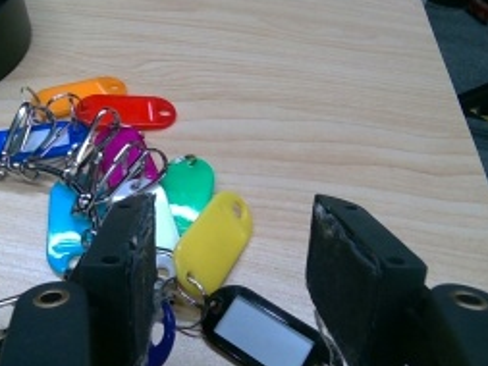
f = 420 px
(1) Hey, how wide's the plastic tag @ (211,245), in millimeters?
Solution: 20mm
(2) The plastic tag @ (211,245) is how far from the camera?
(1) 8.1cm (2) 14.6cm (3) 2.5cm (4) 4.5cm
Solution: (2) 14.6cm
